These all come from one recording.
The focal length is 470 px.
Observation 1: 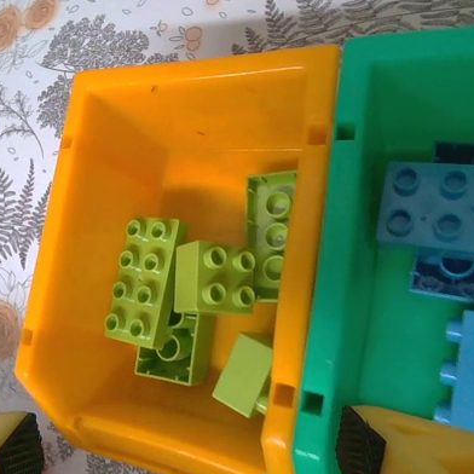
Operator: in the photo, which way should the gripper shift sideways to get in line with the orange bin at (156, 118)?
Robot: Left
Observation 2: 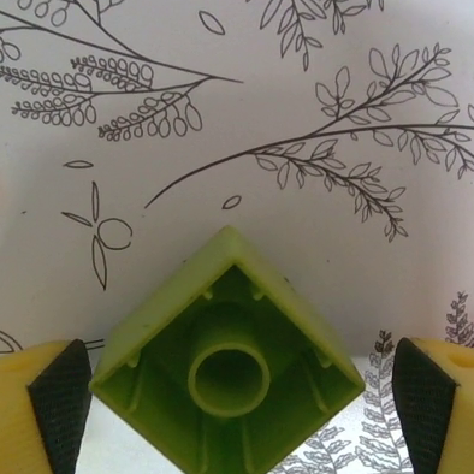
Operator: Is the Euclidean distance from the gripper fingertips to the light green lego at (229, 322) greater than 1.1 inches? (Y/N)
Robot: N
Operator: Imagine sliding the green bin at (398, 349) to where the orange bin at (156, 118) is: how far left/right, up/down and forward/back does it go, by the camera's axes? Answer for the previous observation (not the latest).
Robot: Left by 4.2 inches, then up by 4.2 inches, then forward by 1.0 inches
